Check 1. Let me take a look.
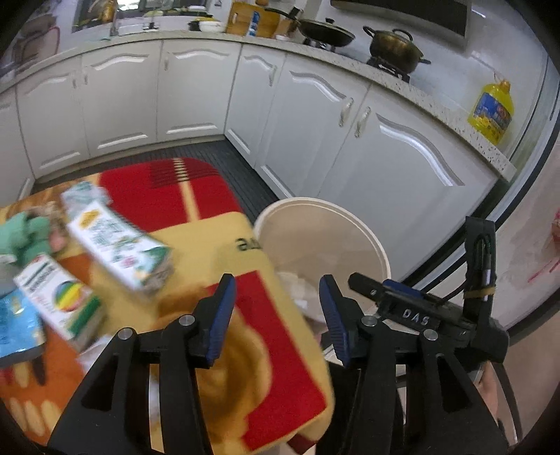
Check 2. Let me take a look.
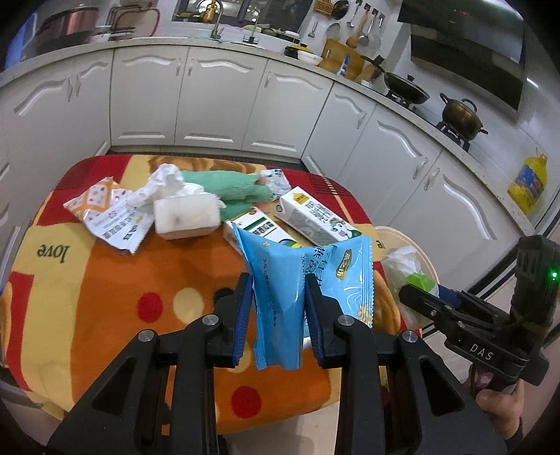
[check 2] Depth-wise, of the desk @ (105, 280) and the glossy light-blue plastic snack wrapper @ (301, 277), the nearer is the glossy light-blue plastic snack wrapper.
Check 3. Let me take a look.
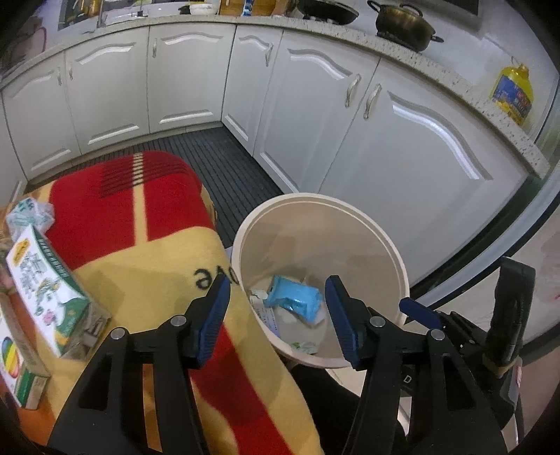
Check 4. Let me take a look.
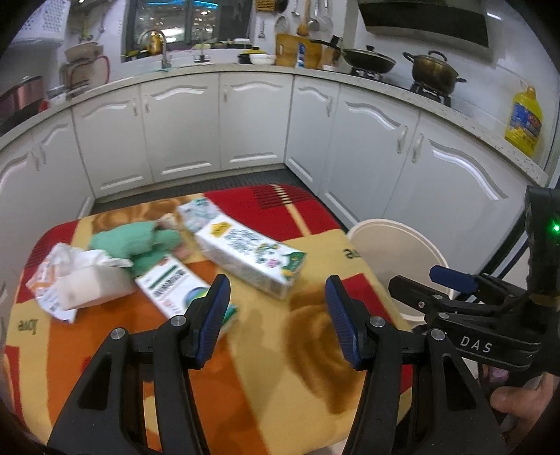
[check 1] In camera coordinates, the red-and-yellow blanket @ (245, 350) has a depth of 162 millimeters.
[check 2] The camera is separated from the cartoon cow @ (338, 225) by 282 millimeters.
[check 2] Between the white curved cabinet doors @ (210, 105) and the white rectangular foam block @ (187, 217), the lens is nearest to the white rectangular foam block.
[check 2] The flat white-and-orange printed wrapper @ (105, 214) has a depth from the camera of 193 millimeters.
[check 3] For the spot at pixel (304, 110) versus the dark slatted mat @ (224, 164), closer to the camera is the spot at pixel (304, 110).
